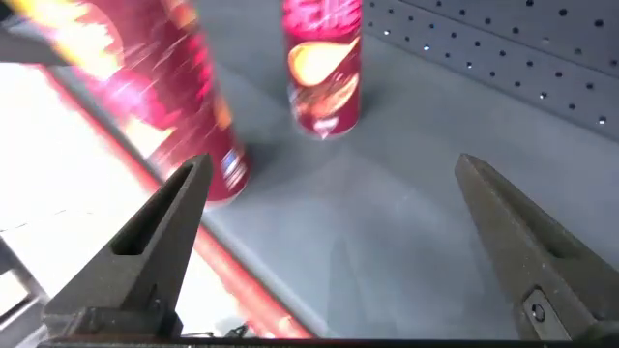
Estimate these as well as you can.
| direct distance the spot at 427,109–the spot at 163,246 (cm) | 28.6 |
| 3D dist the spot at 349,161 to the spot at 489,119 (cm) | 14.1 |
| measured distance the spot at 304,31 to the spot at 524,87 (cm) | 22.3 |
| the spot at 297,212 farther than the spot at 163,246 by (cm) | 17.4 |
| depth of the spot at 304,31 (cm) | 21.9 |
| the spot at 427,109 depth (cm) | 31.0 |
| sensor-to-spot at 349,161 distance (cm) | 28.1 |
